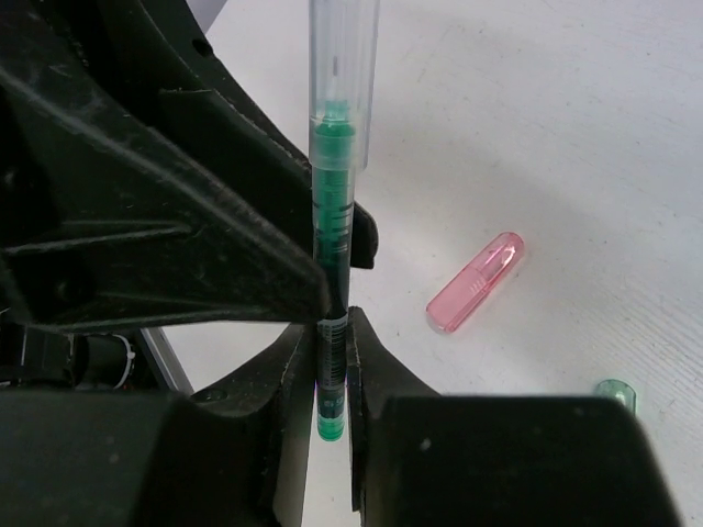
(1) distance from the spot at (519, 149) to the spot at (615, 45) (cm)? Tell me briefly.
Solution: Just about 9.5 centimeters.
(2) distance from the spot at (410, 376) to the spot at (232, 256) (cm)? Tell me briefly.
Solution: Just about 4.8 centimeters.
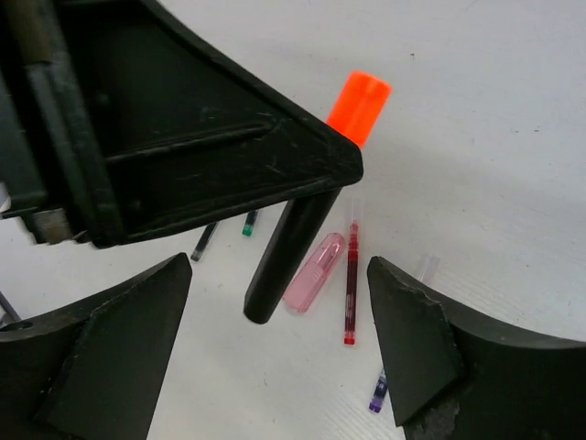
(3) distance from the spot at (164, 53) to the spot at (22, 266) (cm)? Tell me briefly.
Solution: Just about 57.2 centimeters.
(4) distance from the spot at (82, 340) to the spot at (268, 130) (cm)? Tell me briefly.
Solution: Just about 7.5 centimeters.
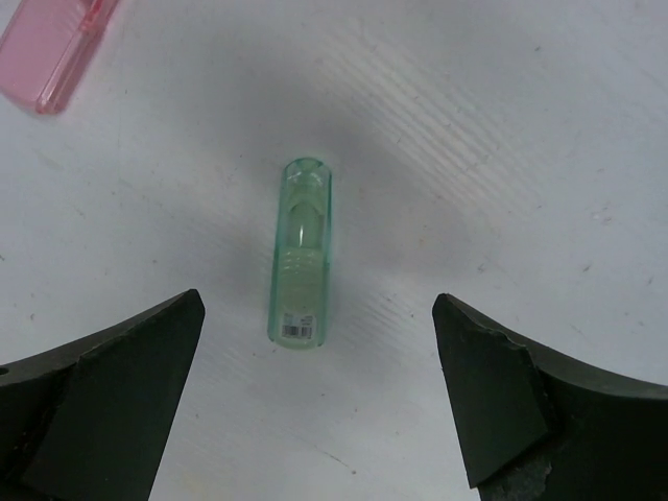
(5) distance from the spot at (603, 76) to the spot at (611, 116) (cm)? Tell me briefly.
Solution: Just about 1.6 centimeters.
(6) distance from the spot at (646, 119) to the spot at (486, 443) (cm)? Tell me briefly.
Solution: Just about 15.0 centimeters.
